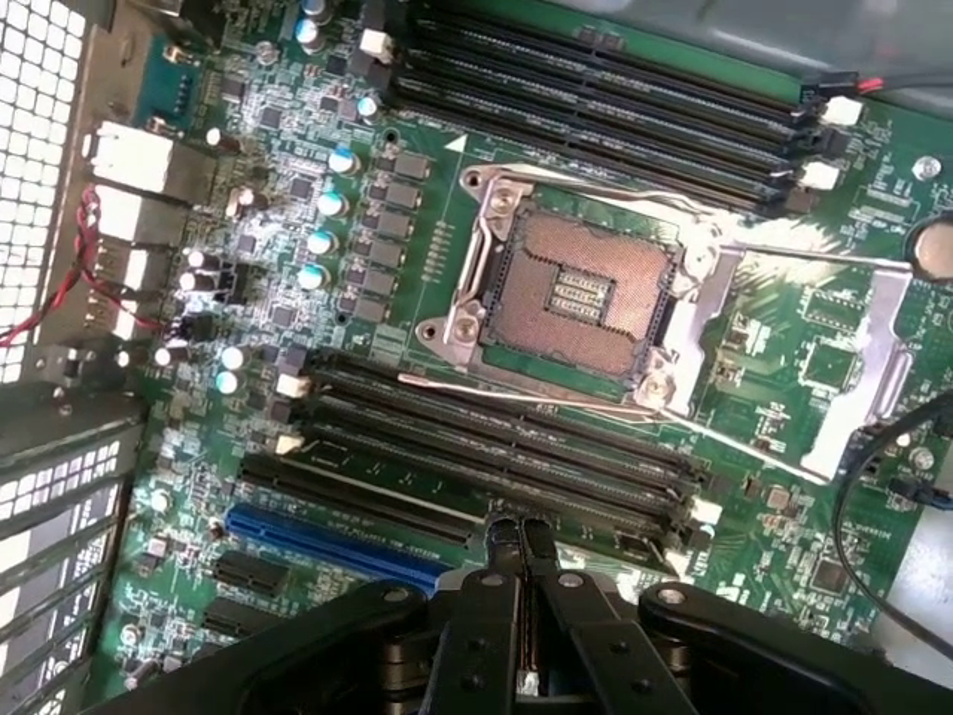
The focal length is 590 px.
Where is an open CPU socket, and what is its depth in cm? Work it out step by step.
Position in the image: (574, 298)
Edge pixels: (548, 395), (588, 185)
Size in pixels = √((588 - 548)² + (395 - 185)²) = 214 px
Physical size ≈ 7.4 cm
Depth = focal length × physical size / size in pixels = 590 × 7.4 / 214 = 20.4 cm
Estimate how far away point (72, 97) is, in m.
0.170
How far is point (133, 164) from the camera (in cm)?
18.1
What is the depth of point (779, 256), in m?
0.200
